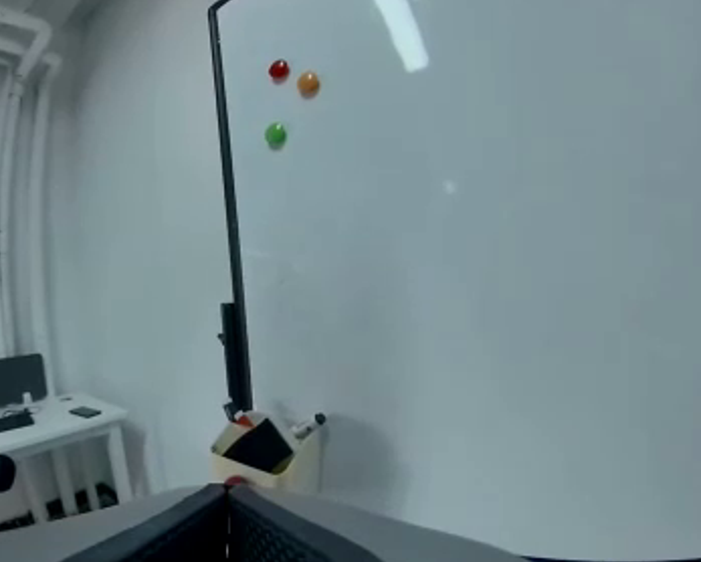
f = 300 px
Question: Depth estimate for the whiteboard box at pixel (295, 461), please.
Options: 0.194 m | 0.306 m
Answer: 0.306 m

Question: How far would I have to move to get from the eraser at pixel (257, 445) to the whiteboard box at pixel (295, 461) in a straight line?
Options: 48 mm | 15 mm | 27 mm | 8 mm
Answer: 48 mm

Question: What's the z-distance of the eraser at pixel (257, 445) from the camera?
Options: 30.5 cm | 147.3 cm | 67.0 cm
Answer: 30.5 cm

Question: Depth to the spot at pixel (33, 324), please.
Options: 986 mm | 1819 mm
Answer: 986 mm

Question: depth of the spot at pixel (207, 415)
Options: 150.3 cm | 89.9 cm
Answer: 89.9 cm

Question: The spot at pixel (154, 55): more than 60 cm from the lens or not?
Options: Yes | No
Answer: Yes

